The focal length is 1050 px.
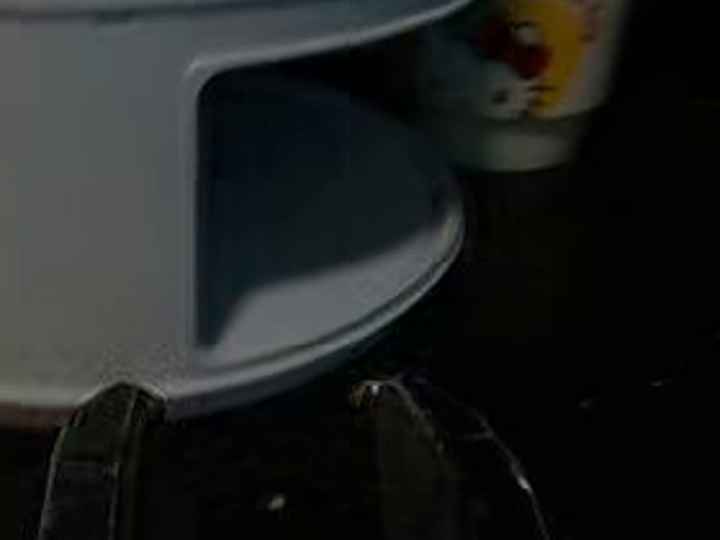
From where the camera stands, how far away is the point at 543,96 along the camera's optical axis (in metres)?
0.400

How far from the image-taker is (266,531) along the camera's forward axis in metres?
0.218

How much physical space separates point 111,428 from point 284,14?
152 mm

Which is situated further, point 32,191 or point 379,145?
point 379,145

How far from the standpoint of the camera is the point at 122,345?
0.248m

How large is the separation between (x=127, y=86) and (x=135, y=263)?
0.043 meters

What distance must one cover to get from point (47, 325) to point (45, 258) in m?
0.018

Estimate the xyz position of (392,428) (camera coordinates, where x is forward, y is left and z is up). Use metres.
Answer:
(0.097, -0.003, -0.014)

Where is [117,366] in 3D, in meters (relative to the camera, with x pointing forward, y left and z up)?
(0.250, 0.059, -0.023)

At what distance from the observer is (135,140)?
0.222m

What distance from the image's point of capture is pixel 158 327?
0.816ft

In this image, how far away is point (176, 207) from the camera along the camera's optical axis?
0.234 meters

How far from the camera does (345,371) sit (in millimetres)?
290

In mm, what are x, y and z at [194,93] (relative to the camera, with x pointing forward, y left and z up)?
(222, 36, 38)

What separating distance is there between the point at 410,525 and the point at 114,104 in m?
0.150

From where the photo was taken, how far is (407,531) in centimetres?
8.9

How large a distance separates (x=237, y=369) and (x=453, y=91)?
7.17 inches

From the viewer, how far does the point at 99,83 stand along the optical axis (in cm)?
21.3

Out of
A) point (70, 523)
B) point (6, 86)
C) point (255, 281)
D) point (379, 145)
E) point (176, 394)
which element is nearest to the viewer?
point (70, 523)

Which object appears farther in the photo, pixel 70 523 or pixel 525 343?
pixel 525 343

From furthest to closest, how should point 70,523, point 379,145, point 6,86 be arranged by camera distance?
1. point 379,145
2. point 6,86
3. point 70,523

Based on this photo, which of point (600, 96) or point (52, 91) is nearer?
point (52, 91)

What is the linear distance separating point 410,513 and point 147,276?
0.531ft
